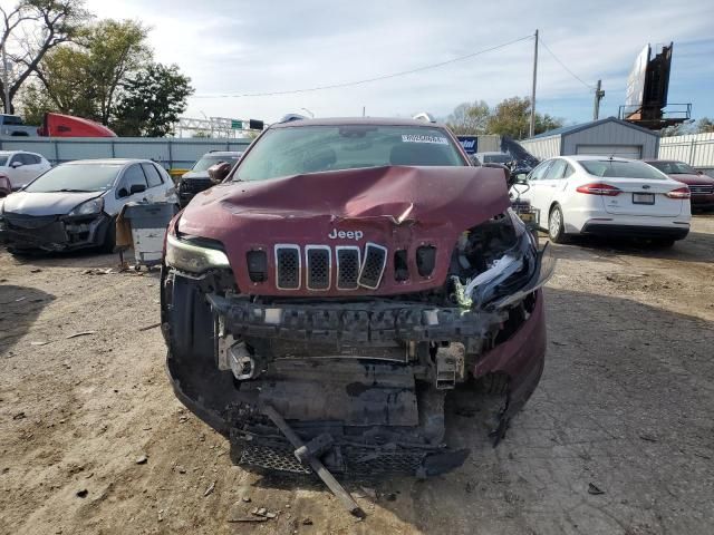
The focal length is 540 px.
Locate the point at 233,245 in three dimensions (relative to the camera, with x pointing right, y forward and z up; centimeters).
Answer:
(-55, 241, 10)

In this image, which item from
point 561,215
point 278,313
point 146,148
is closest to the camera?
point 278,313

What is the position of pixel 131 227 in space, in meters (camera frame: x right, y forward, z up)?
(-3.12, 7.48, 0.55)

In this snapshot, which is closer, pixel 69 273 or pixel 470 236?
pixel 470 236

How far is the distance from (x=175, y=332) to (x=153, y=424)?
780 millimetres

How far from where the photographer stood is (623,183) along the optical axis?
8.49 metres

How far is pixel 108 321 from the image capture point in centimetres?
512

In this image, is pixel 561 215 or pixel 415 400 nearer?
pixel 415 400

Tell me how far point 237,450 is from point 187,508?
0.45 metres

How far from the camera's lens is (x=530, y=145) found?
34.1 m

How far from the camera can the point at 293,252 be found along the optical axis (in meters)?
2.34

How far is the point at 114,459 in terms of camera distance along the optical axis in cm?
277

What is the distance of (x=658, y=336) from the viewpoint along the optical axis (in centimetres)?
471

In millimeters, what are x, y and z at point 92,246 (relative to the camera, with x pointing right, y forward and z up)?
(-4208, 8617, 328)

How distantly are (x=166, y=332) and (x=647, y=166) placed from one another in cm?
918

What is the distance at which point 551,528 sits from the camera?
2232mm

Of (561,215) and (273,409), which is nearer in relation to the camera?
(273,409)

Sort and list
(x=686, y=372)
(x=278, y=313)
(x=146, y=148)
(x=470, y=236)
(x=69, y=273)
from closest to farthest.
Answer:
1. (x=278, y=313)
2. (x=470, y=236)
3. (x=686, y=372)
4. (x=69, y=273)
5. (x=146, y=148)

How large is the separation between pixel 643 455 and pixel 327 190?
211cm

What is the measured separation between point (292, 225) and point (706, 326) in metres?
4.42

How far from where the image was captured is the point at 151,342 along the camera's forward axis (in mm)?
4484

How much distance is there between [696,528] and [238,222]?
2.33 m

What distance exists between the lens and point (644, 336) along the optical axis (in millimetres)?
4715
